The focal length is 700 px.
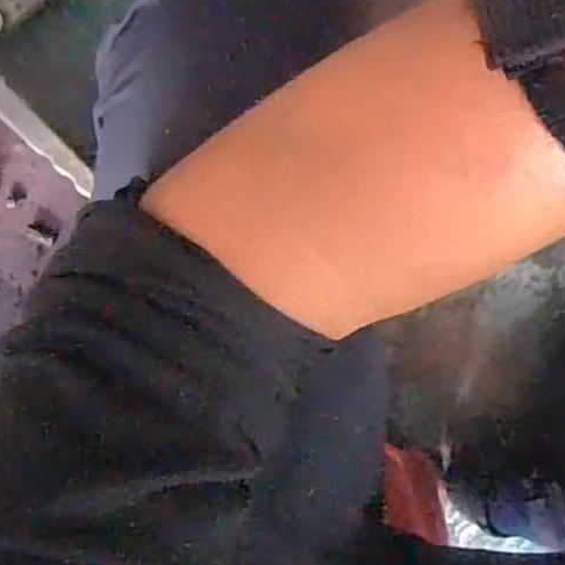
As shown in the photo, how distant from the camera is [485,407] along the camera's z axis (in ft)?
2.336

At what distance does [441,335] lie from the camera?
70.6 centimetres

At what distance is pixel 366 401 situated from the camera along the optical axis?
2.272ft

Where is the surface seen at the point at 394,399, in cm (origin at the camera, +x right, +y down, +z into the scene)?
(10.7, 11.1, 70.0)

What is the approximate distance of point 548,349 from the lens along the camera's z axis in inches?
27.83

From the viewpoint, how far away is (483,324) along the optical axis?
0.708 metres

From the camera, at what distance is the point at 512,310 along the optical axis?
2.311ft

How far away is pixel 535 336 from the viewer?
706 mm

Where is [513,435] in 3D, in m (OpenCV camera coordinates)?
(0.223, 0.145, 0.710)

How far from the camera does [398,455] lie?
70.1cm

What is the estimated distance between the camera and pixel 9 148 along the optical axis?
66.0cm

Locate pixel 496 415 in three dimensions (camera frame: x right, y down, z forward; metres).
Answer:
(0.208, 0.127, 0.712)
